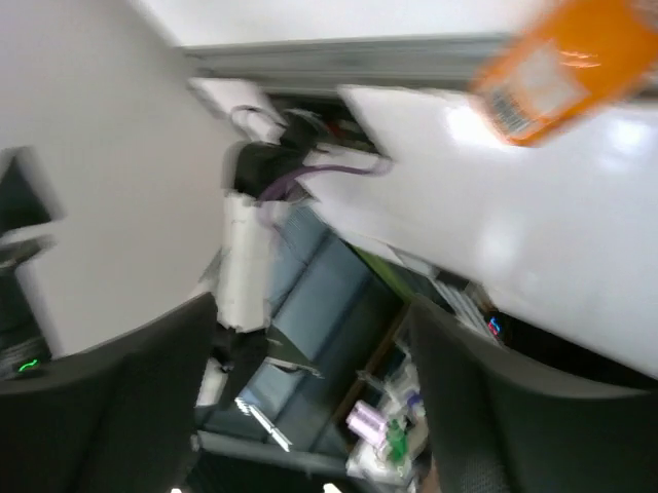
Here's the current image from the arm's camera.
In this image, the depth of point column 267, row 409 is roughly 421.4 centimetres.
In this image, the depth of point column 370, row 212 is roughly 81.4 centimetres.
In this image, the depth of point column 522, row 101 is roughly 23.9 centimetres.
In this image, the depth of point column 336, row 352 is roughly 441.1 centimetres.
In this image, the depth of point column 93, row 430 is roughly 7.2 centimetres.
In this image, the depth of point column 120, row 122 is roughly 70.1 centimetres.
